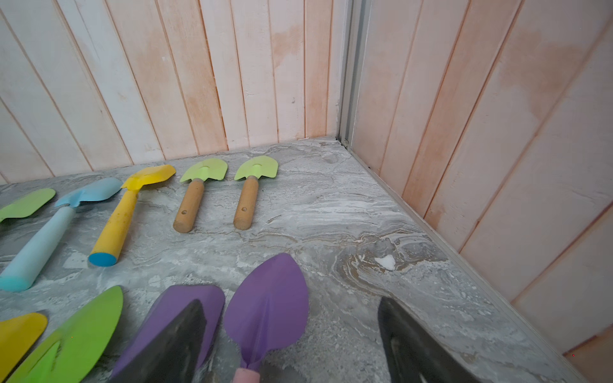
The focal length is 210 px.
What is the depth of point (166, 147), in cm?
45.6
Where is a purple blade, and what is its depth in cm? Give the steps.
Pixel: (267, 313)
Endpoints: (231, 338), (305, 282)
Apparent size = √((305 − 231)² + (338 − 282)²) = 93 px
Real size ≈ 7.7 cm
Distance = focal length × real size / apparent size = 210 × 7.7 / 93 = 17.4 cm
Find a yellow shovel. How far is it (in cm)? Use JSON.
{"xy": [107, 248], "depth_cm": 23.9}
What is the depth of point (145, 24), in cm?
35.1
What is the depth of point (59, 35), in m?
0.335
